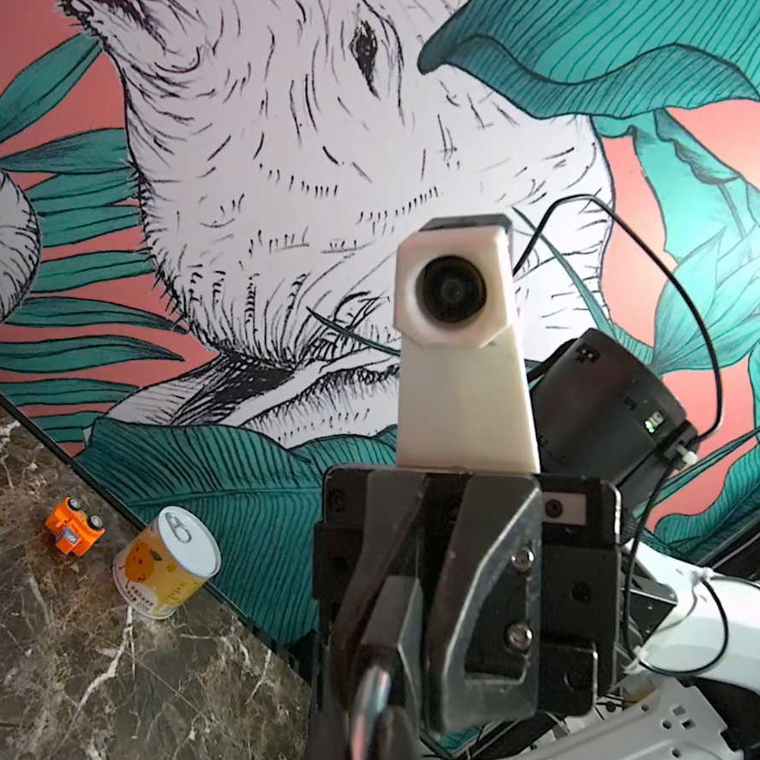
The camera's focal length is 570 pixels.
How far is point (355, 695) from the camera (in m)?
0.094
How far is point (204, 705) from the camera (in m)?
0.507
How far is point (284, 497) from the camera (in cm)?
68.6
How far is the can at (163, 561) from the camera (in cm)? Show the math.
Physical size: about 6.9 cm
Endpoints: (137, 535), (194, 592)
Apparent size = sqrt((194 - 137)^2 + (592 - 535)^2) = 81 px
Distance from the camera = focal length * physical size / apparent size = 570 * 6.9 / 81 = 48.6 cm
